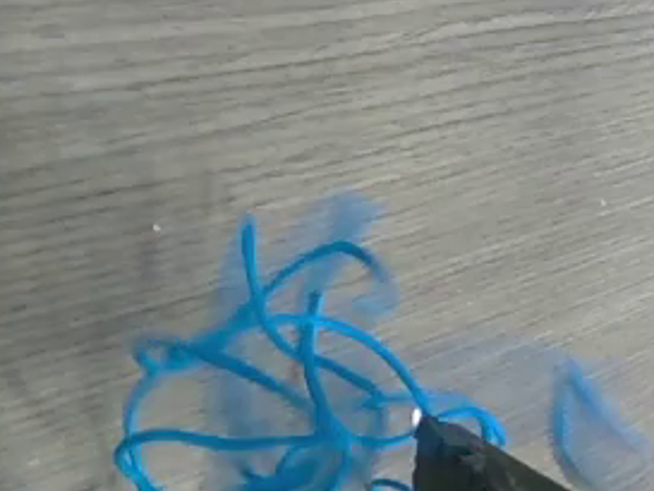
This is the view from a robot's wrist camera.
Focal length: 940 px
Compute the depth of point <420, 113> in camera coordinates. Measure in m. Approximately 0.209 m.
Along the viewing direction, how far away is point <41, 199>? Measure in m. Approximately 0.150 m.
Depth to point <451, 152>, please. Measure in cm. Approximately 21.9 cm.
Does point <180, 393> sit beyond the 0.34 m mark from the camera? No.
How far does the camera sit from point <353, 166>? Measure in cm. Approximately 19.8 cm.
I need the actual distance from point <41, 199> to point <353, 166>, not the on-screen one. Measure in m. Approximately 0.071 m.
